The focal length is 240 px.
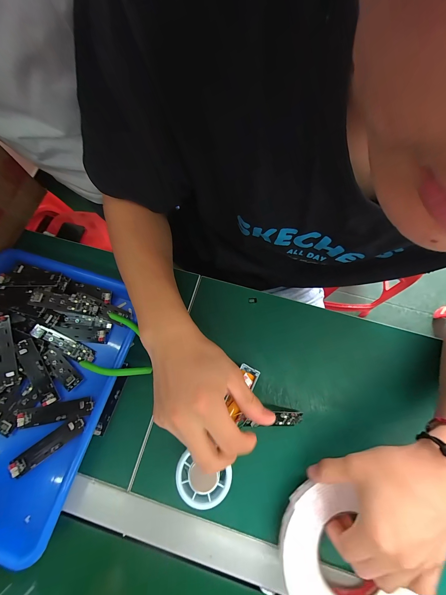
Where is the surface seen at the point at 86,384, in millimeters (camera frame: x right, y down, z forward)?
(-187, 119, 327)

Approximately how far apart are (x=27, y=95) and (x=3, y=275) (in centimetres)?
25.0

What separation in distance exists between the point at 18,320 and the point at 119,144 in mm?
297

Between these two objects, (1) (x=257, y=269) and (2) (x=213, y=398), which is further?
(1) (x=257, y=269)

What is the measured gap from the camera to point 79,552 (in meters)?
0.358

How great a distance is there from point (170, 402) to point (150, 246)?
0.184 metres

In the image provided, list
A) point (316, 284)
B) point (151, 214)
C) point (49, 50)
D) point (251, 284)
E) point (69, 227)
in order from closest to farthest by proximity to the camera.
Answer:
1. point (49, 50)
2. point (151, 214)
3. point (316, 284)
4. point (251, 284)
5. point (69, 227)

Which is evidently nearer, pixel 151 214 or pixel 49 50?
pixel 49 50

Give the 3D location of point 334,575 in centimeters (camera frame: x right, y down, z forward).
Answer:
(12.5, 31.2, 26.7)

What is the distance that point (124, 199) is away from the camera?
300 millimetres

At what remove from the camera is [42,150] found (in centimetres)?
30.0

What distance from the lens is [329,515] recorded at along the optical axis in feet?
0.860

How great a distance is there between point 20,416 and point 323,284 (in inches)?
18.45

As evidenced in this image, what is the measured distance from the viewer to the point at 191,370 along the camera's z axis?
215 mm

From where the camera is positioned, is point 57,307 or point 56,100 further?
point 57,307

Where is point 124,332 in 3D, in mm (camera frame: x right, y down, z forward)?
(-141, 50, 341)

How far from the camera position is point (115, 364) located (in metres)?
0.332

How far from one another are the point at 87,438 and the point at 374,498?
12.62 inches

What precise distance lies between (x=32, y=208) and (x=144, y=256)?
0.284m

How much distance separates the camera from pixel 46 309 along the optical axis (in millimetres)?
336

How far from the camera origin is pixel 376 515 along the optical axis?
0.208 m

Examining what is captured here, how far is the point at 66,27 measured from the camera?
18.0cm

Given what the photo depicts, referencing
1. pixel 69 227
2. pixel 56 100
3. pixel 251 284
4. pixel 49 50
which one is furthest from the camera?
pixel 69 227
